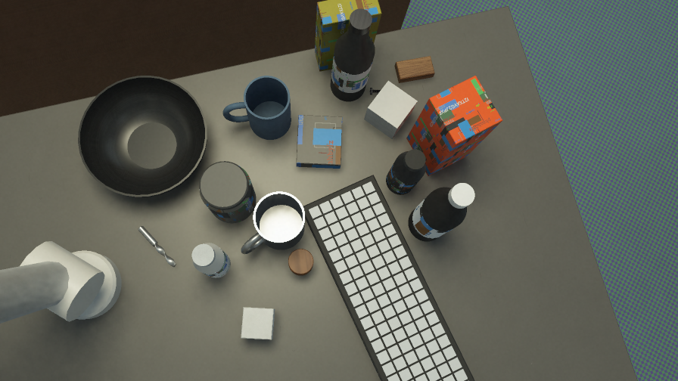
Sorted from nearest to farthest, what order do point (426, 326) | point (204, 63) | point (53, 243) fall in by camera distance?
point (53, 243)
point (426, 326)
point (204, 63)

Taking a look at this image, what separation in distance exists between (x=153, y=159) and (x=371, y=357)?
466 millimetres

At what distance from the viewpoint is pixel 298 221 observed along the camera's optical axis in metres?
0.974

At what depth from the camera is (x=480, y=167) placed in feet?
3.333

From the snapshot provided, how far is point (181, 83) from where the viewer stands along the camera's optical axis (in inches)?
39.98

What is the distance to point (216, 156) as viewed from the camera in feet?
3.258

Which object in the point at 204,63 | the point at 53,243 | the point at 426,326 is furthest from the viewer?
the point at 204,63

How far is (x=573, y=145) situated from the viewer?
2.026 metres

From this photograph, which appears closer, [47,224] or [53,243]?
[53,243]

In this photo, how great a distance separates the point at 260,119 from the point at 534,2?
156.5 centimetres

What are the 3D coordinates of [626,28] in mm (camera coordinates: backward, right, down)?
(-2130, 1008, -568)

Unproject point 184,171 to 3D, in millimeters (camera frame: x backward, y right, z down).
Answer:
(-964, -245, -31)

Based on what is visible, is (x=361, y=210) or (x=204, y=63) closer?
(x=361, y=210)

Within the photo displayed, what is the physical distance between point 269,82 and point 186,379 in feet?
1.535

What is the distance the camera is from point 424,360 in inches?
36.54

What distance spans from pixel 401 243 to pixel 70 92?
3.805ft

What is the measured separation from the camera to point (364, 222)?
97.0 centimetres

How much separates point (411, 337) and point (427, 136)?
12.15 inches

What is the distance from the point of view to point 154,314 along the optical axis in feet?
3.068

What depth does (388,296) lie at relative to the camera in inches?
37.32

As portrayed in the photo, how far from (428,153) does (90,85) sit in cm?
112.1

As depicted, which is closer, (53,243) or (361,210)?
(53,243)

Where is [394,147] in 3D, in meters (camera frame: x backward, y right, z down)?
(-1.014, 0.093, -0.073)
